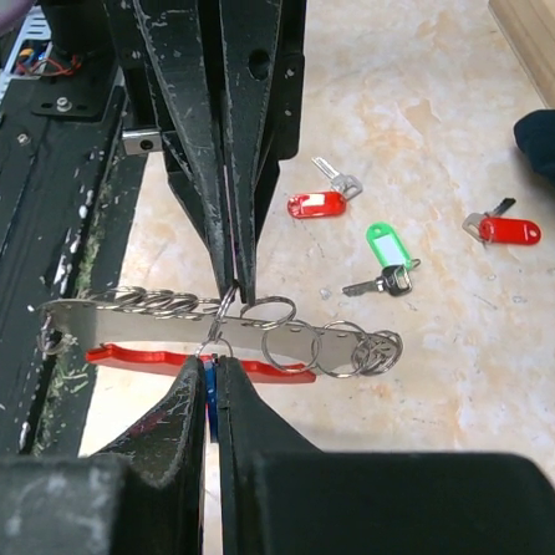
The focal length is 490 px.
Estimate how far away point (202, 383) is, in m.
0.12
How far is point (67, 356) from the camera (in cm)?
38.4
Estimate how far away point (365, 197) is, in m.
0.41
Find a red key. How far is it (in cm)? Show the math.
Pixel: (325, 204)
Opposite edges: (287, 207), (344, 202)
Apparent span = √((344 - 287)² + (207 - 202)²) = 57 px
Actual span ≈ 4.7 cm
Distance = focal length · actual span / apparent span = 490 · 4.7 / 57 = 40.4 cm
